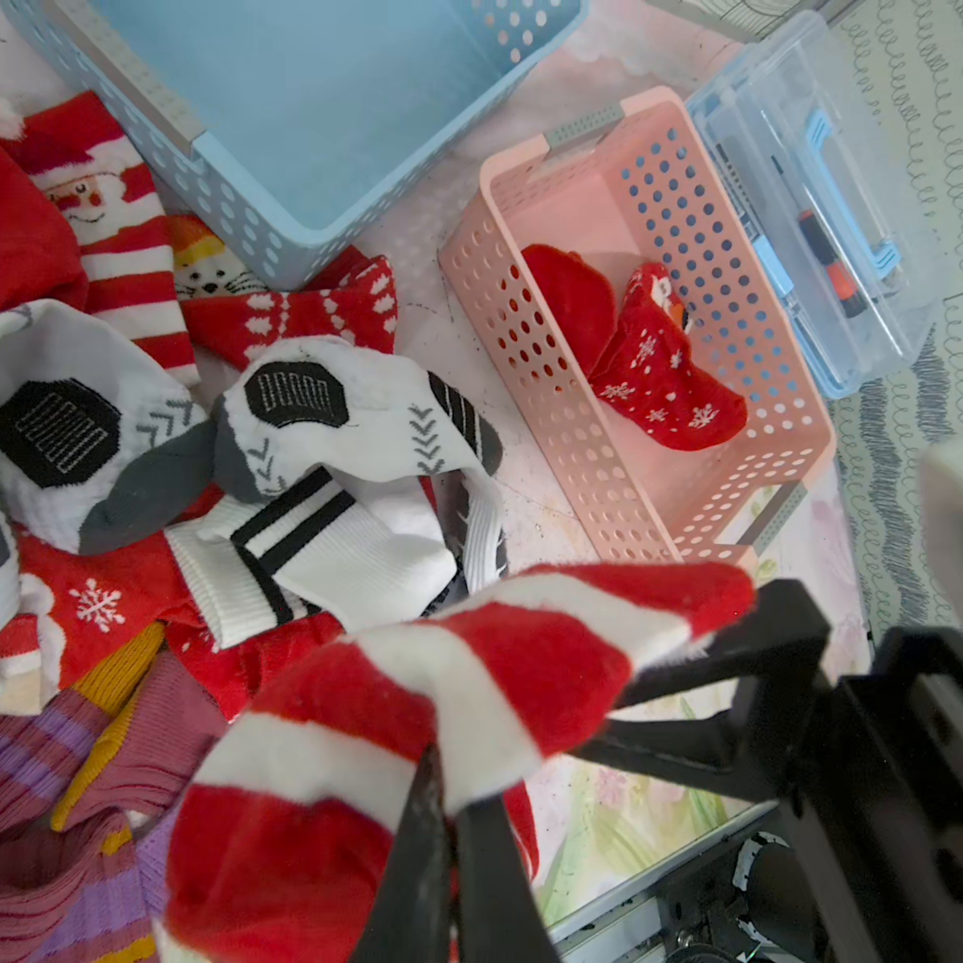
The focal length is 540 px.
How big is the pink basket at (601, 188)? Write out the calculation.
Physical size ~ 29.5 cm
Opposite edges: (538, 135), (750, 567)
Apparent size = sqrt((750 - 538)**2 + (567 - 135)**2) = 481 px
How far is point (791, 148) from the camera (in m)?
0.39
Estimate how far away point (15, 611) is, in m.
0.21
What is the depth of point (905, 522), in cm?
58.8
